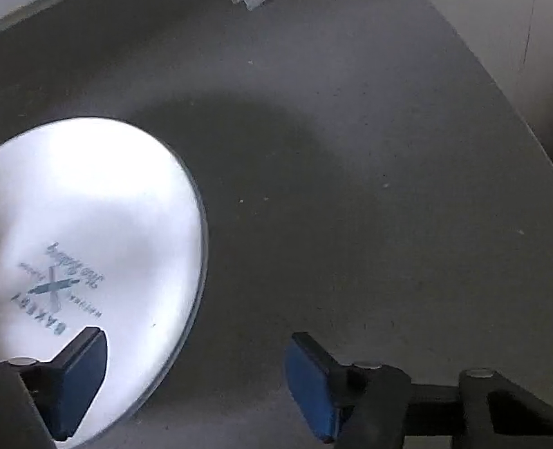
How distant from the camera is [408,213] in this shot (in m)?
0.234

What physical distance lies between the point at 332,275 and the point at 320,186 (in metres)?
0.048

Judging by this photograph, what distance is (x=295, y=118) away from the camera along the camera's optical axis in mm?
274

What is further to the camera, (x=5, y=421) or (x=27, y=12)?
(x=27, y=12)

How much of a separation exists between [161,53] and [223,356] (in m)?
0.209

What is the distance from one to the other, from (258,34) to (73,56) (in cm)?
13.7

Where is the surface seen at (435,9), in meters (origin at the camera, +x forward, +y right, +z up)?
(0.296, 0.105, 0.134)

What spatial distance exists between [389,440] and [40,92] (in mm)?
346

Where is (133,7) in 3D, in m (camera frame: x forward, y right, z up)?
(0.321, -0.095, 0.151)

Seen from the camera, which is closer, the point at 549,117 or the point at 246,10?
the point at 246,10

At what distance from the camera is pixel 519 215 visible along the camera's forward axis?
0.730 feet

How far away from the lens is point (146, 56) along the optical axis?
324mm

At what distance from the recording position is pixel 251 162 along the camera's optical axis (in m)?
0.266

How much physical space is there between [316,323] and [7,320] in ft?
0.521

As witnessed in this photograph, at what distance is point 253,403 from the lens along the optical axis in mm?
205

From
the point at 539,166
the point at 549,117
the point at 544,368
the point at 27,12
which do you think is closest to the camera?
the point at 544,368

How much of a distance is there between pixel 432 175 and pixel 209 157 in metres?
0.117

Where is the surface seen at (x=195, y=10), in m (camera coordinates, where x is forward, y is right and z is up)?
(0.335, -0.053, 0.151)

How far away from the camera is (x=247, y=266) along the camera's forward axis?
0.237m

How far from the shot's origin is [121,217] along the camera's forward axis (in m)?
0.251

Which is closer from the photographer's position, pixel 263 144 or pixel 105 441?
pixel 105 441

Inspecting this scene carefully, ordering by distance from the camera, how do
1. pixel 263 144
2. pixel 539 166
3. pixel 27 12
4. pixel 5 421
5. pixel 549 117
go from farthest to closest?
pixel 549 117 → pixel 27 12 → pixel 263 144 → pixel 539 166 → pixel 5 421

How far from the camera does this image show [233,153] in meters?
0.271
